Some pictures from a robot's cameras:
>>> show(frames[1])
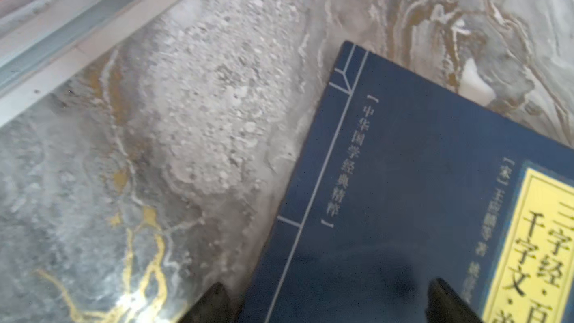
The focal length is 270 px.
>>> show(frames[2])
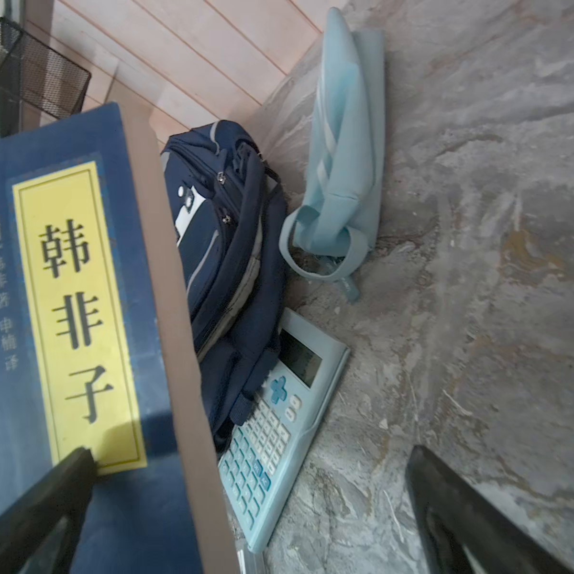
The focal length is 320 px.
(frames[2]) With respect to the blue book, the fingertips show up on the right side of the frame.
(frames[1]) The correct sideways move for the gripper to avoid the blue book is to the left.
